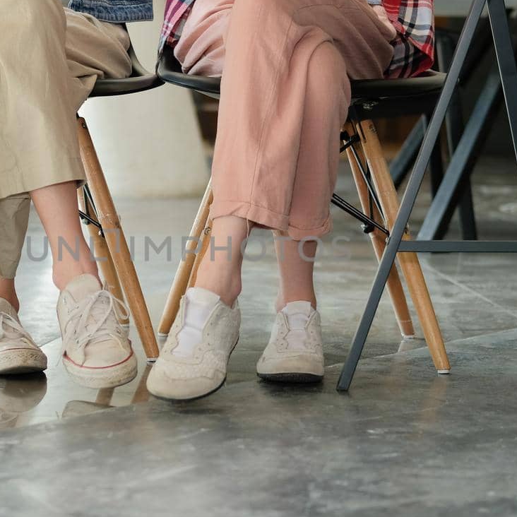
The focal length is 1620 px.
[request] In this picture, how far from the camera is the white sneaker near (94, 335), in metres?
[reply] 2.53m.
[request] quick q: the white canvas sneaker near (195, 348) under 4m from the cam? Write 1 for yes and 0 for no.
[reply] 1
